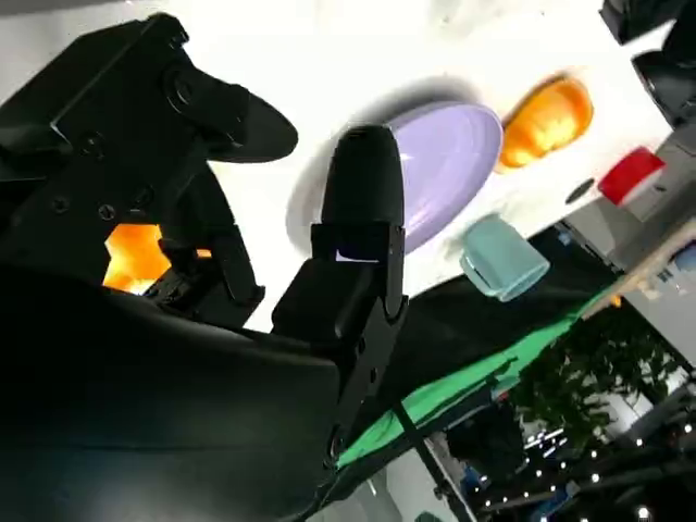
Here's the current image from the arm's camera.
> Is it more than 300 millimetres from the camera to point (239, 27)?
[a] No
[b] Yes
[a] No
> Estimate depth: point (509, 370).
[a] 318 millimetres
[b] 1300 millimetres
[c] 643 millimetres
[b] 1300 millimetres
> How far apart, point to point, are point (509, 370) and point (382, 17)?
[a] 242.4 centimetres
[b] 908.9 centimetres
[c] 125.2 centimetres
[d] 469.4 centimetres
[c] 125.2 centimetres
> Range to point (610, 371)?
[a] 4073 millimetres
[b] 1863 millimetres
[a] 4073 millimetres
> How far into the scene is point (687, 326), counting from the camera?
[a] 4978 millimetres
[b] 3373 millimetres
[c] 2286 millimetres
[c] 2286 millimetres
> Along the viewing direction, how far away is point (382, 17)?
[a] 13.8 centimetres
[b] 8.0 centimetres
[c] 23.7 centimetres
[c] 23.7 centimetres
